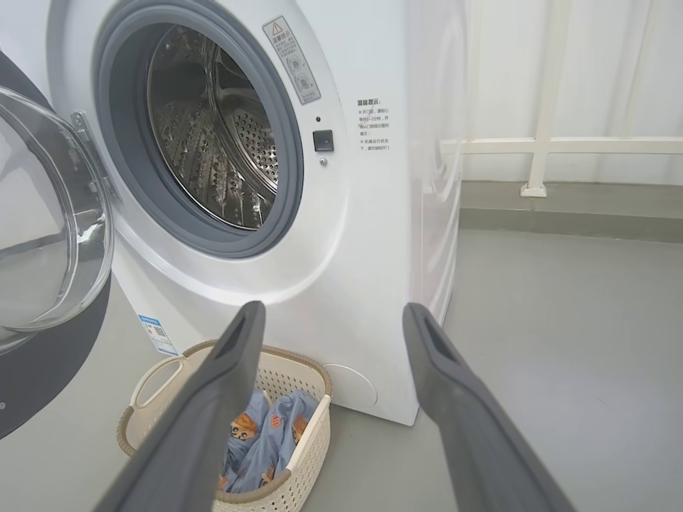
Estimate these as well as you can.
Distance from camera: which is greater, the white railing at (580,145) or pixel (587,316)? white railing at (580,145)
Where along the depth axis is the machine at (366,284), counting from the camera (metres)? 0.438
How far back from the lens is the basket at (152,398) (metres)? 0.531
Need the closer of pixel (486,364) and the clothes at (267,433) to the camera. clothes at (267,433)
does pixel (605,312) exceed 0.3 m in distance from the camera
Reply YES or NO. YES
